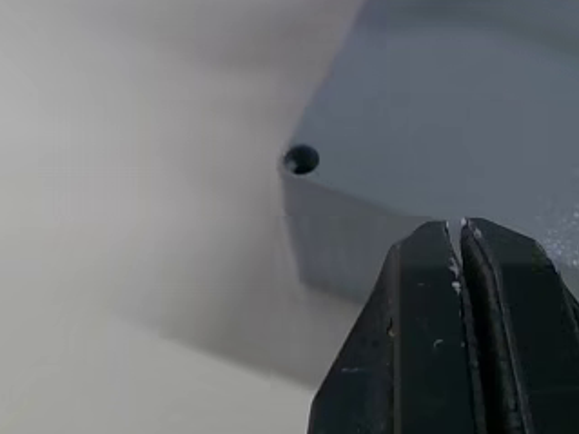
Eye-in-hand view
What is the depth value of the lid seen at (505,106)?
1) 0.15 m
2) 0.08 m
1
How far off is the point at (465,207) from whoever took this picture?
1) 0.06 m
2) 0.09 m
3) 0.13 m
3
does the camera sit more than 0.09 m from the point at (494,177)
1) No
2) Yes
2
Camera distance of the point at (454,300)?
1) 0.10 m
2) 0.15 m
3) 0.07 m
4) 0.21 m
3
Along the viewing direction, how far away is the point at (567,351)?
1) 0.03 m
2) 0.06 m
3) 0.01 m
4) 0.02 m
2
